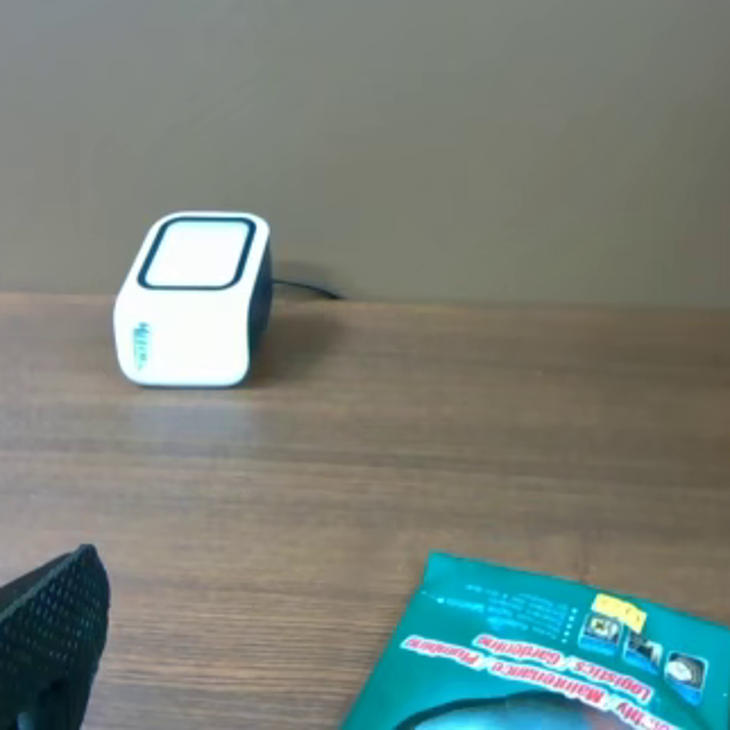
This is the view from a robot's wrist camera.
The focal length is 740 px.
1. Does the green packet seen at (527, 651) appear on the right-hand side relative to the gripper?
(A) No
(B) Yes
(B) Yes
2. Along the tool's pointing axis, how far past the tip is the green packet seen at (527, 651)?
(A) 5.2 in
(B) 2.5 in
(A) 5.2 in
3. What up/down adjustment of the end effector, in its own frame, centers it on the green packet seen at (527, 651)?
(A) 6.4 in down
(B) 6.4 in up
(A) 6.4 in down
